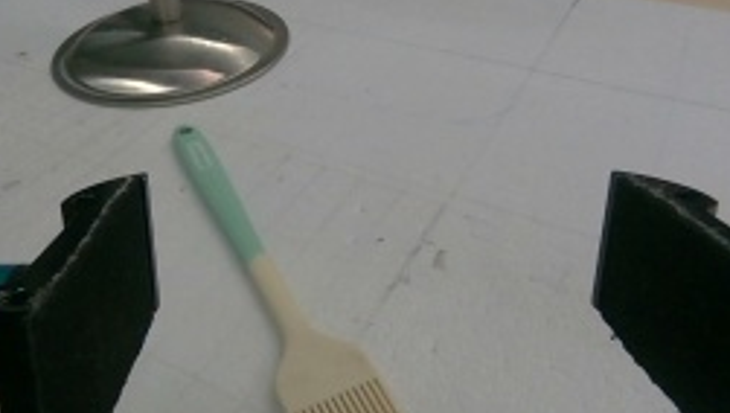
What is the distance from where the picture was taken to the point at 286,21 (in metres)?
0.41

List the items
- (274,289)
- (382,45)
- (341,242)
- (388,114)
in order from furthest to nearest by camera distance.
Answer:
(382,45)
(388,114)
(341,242)
(274,289)

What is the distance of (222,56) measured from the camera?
0.36 meters

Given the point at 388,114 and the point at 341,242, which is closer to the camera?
the point at 341,242

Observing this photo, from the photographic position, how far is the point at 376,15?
41.8 centimetres

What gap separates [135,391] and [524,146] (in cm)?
20.1

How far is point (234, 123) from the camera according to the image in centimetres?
32.0

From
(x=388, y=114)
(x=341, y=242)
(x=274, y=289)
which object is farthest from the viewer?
(x=388, y=114)

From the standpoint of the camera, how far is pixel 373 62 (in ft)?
1.21

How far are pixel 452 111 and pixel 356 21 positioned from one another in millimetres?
123

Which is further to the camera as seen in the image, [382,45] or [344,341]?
[382,45]

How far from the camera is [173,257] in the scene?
24.6 centimetres

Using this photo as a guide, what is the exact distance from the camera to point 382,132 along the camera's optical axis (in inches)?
12.33

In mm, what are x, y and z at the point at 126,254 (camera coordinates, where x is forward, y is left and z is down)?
(89, 34, 7)

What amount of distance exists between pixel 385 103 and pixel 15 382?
0.28 meters

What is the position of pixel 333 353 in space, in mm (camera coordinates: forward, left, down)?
(206, 11, 47)

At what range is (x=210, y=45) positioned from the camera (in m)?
0.37

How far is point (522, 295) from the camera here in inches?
9.17

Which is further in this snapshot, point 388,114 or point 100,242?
point 388,114

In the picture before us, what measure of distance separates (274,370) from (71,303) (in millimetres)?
143

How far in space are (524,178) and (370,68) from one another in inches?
4.86

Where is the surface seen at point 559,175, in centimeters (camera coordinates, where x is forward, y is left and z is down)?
(28.6, -8.5, -1.4)

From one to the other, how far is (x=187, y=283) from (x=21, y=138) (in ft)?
0.48
